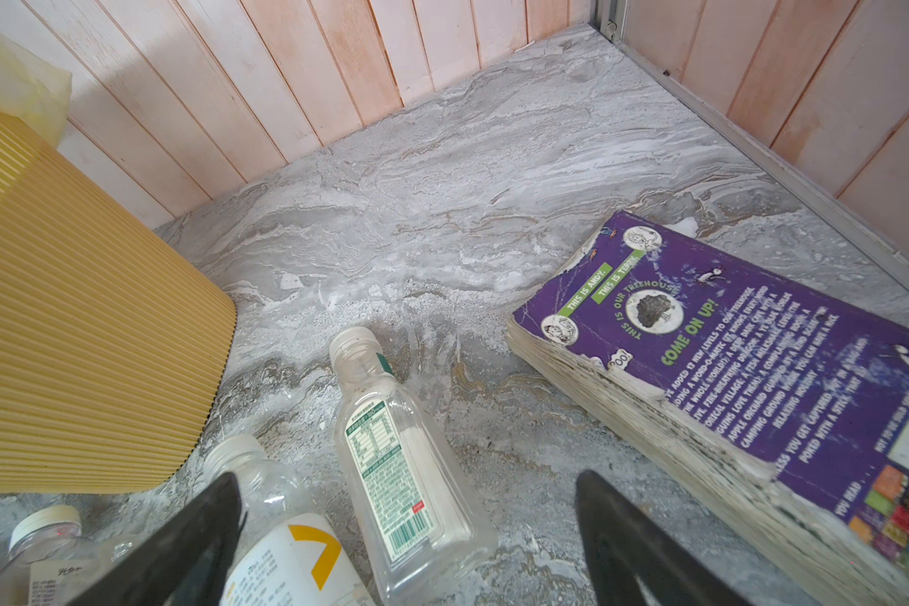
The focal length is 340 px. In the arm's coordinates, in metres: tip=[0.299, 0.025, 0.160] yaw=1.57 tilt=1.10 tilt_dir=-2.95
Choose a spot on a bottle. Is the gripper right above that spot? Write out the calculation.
Bottle: at (427, 531)
Spot straight below the gripper: (470, 511)
Error right in the picture ~ -0.019 m
Error up in the picture ~ -0.007 m
Picture right, in the arm's axes = (cos(yaw), sin(yaw)) = (cos(1.57), sin(1.57)) = (0.001, 1.000)
Picture up, in the arm's axes = (-sin(yaw), cos(yaw)) = (-1.000, 0.001)
Move = error right * picture right + error up * picture up = -0.019 * (0.001, 1.000) + (-0.007) * (-1.000, 0.001) = (0.007, -0.019) m
Goal = tip + move = (0.299, 0.025) + (0.007, -0.019) = (0.306, 0.006) m
Distance to move = sqrt(0.007**2 + (-0.019)**2) = 0.02025 m
Lined up (within 0.02 m)? 0.02025 >= 0.02, so no
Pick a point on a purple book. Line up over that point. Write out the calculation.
Purple book: at (785, 369)
Spot straight below the gripper: (470, 511)
Error right in the picture ~ 0.163 m
Error up in the picture ~ 0.055 m
Picture right, in the arm's axes = (cos(yaw), sin(yaw)) = (cos(1.57), sin(1.57)) = (0.001, 1.000)
Picture up, in the arm's axes = (-sin(yaw), cos(yaw)) = (-1.000, 0.001)
Move = error right * picture right + error up * picture up = 0.163 * (0.001, 1.000) + 0.055 * (-1.000, 0.001) = (-0.055, 0.163) m
Goal = tip + move = (0.299, 0.025) + (-0.055, 0.163) = (0.244, 0.188) m
Distance to move = sqrt((-0.055)**2 + 0.163**2) = 0.172 m
Lined up already (within 0.02 m)? 0.172 >= 0.02, so no
